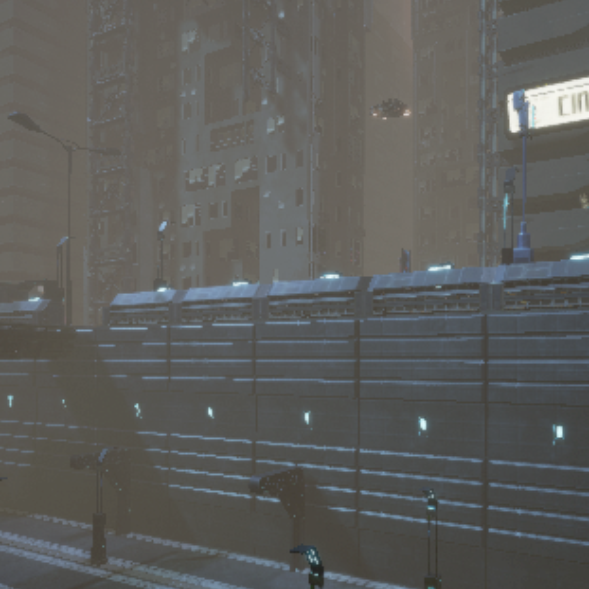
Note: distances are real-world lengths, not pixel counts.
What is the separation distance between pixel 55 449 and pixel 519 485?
29191 millimetres

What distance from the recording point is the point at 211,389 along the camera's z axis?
32.4 metres

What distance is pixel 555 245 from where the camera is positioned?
112 ft

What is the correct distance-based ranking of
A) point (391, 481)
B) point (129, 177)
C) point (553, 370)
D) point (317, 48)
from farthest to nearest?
point (129, 177)
point (317, 48)
point (391, 481)
point (553, 370)

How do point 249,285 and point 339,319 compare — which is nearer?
point 339,319

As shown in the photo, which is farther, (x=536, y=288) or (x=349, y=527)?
(x=349, y=527)

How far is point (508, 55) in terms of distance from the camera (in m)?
37.8

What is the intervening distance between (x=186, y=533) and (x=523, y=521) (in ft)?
61.0

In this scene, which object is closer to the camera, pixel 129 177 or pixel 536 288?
pixel 536 288

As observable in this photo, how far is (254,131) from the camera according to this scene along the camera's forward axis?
5106 cm

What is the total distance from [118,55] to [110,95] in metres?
4.15

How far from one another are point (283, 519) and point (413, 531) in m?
7.14

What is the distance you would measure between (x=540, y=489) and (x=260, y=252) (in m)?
31.7

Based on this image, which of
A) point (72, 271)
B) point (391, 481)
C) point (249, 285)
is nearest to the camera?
point (391, 481)

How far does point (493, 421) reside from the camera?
23981 millimetres

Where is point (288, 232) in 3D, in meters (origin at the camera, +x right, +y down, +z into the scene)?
(-0.24, -4.59, 48.22)

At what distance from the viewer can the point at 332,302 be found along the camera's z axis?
1163 inches

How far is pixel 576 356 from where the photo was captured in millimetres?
22299

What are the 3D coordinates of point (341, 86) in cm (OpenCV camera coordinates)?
(432, -1745, 5394)

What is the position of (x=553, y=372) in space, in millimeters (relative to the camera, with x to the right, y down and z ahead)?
(10170, 3087, 22655)

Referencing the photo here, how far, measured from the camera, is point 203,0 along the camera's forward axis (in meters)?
55.8

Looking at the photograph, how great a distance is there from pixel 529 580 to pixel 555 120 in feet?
82.7

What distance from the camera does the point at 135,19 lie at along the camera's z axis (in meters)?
58.0
